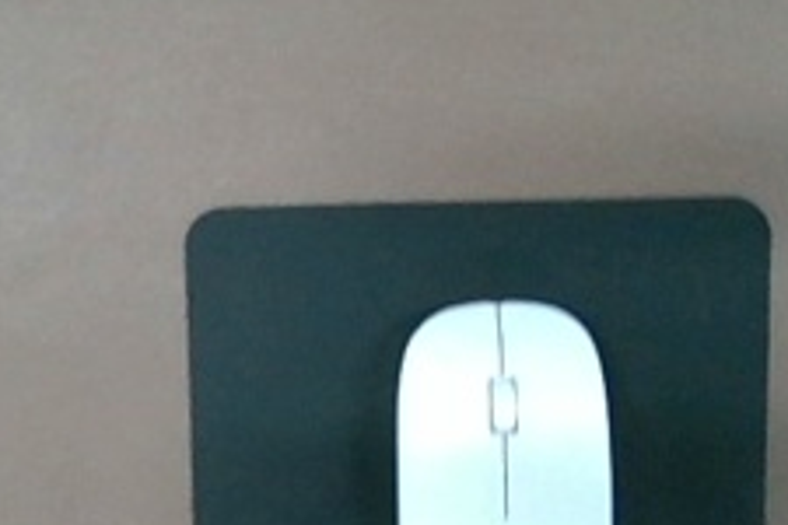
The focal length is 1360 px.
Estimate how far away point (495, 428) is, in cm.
37.1
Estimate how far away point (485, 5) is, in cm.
37.9
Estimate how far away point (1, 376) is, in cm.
39.9
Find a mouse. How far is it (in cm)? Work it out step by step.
Position in the image: (502, 390)
Endpoints: (397, 500), (611, 500)
Size in the image = 611 - 397 = 214 px
Real size ≈ 5.8 cm
Depth = focal length * real size / size in the image = 1360 * 5.8 / 214 = 36.9 cm
